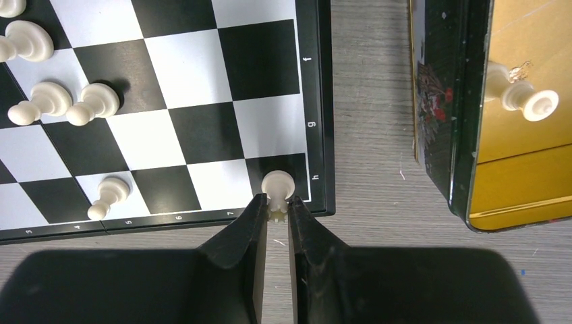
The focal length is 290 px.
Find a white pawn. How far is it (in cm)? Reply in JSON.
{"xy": [98, 104], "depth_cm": 12.7}
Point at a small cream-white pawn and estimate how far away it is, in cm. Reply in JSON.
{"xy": [114, 188], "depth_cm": 15.7}
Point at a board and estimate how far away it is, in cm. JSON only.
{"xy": [213, 65], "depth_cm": 12.8}
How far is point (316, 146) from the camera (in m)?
0.150
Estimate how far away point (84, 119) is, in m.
0.121
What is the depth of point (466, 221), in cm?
12.7
